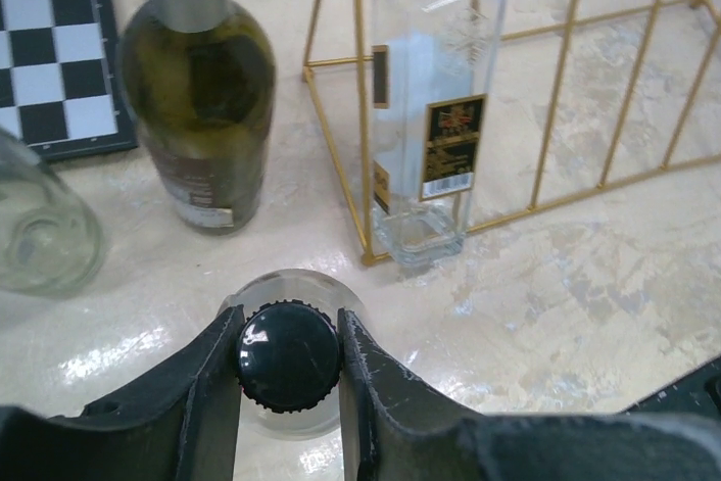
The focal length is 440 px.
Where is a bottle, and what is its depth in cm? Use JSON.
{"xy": [197, 56], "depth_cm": 17.5}
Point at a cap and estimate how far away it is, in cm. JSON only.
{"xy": [287, 346], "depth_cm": 10.8}
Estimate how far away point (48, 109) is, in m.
0.351
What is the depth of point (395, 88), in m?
0.278
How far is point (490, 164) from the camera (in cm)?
43.1
